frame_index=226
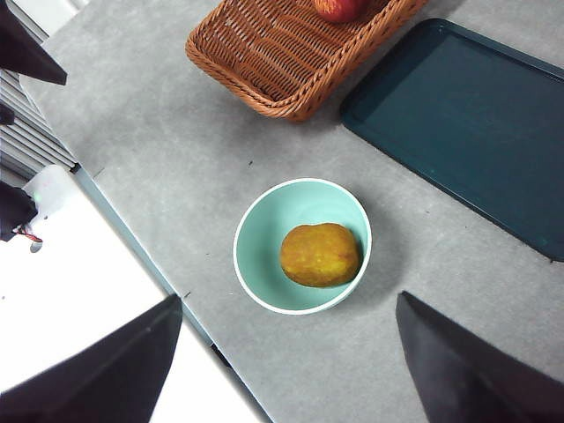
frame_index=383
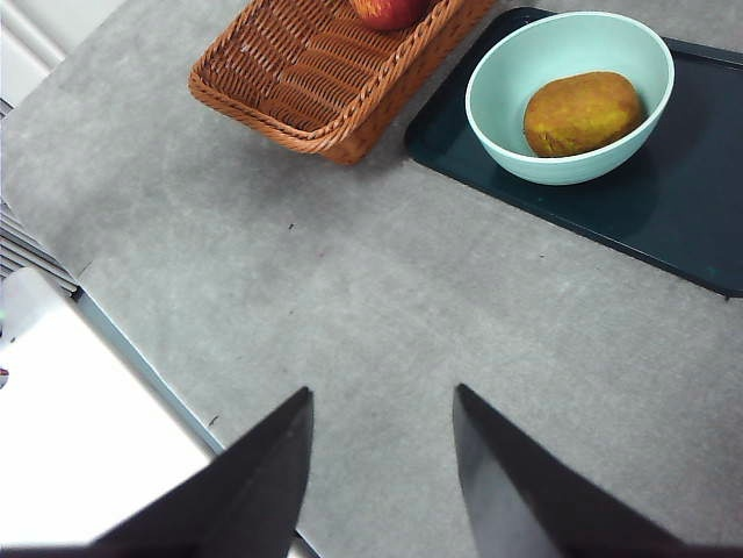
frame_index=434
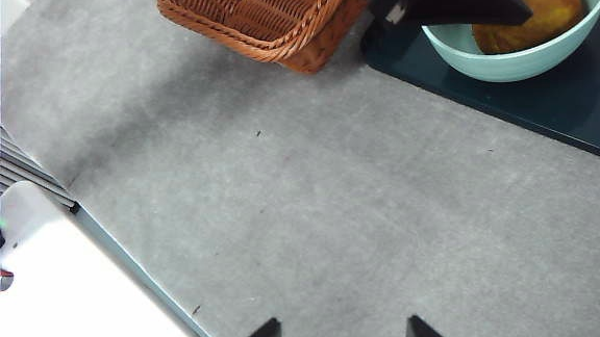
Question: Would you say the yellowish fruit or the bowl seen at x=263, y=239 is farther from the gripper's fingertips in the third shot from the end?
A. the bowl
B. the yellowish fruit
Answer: A. the bowl

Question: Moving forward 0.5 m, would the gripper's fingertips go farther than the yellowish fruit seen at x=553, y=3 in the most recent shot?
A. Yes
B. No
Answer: A. Yes

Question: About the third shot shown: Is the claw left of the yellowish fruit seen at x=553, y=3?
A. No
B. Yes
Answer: B. Yes

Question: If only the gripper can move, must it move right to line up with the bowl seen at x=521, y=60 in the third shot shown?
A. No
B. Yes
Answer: B. Yes

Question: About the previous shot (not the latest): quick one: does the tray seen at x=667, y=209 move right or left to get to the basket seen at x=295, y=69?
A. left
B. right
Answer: A. left

